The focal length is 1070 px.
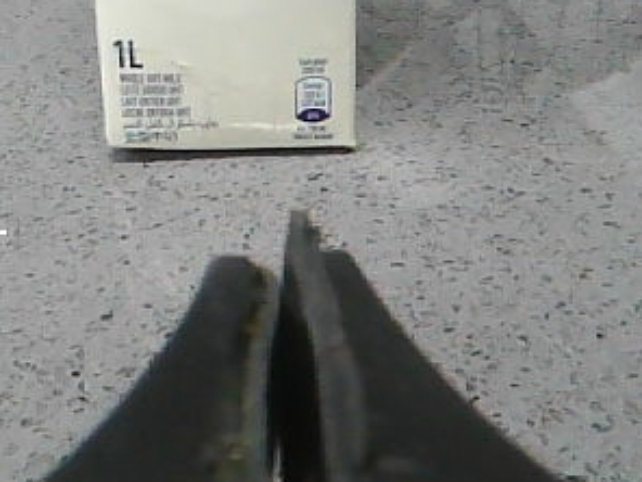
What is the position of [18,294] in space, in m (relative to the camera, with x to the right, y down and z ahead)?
(-0.074, 0.013, 0.265)

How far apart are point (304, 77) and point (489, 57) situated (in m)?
0.103

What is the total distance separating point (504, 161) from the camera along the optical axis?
0.317 meters

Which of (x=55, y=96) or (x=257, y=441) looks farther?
(x=55, y=96)

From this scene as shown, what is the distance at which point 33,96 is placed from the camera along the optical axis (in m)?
0.360

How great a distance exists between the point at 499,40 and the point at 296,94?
0.119m

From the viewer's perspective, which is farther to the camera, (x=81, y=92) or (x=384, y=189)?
(x=81, y=92)

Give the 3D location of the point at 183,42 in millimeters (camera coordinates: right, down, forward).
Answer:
(-39, -56, 296)

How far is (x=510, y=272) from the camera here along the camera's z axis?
0.270 meters

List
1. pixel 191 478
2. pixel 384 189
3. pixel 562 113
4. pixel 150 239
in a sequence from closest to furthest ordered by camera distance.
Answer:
pixel 191 478
pixel 150 239
pixel 384 189
pixel 562 113

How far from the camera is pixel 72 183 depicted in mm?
309

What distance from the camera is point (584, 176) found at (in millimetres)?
309

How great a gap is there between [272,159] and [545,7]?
0.161 m

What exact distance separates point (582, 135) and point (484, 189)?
47mm

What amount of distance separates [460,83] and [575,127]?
4.6cm

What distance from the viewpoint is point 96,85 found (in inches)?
14.40

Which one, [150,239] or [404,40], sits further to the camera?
[404,40]

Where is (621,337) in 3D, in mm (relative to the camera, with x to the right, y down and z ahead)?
(67, 21, 249)

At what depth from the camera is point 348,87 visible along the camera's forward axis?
1.013 ft

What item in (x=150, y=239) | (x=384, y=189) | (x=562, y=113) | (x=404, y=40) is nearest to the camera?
(x=150, y=239)

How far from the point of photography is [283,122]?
313 millimetres

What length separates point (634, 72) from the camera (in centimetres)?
36.8

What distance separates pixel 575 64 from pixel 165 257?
175 mm
